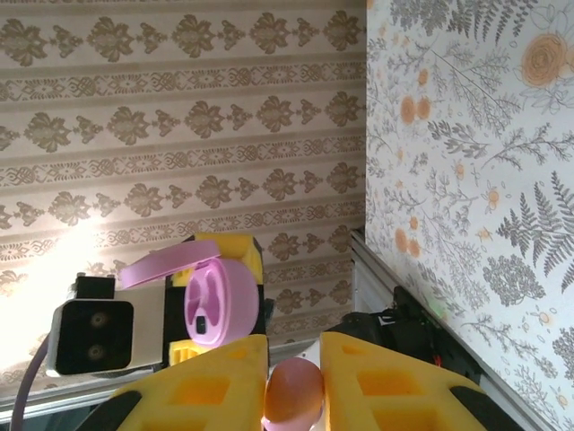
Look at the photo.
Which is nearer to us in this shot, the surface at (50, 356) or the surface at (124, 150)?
The surface at (50, 356)

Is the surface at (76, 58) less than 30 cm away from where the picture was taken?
Nope

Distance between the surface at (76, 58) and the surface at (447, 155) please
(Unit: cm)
About 60.3 cm

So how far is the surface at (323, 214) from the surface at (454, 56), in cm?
About 43.2 cm

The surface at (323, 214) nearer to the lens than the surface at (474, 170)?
Nope

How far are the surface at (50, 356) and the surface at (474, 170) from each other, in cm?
About 40.4 cm

